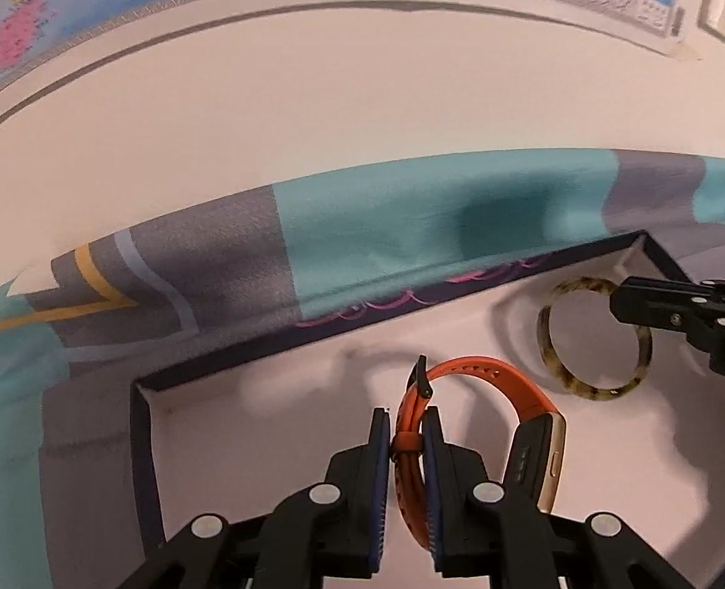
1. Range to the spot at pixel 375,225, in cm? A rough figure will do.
22 cm
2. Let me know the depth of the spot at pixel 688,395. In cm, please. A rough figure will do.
15 cm
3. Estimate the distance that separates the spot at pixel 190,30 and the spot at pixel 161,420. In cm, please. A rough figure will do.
18 cm
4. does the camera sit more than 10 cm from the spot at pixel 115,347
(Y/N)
Y
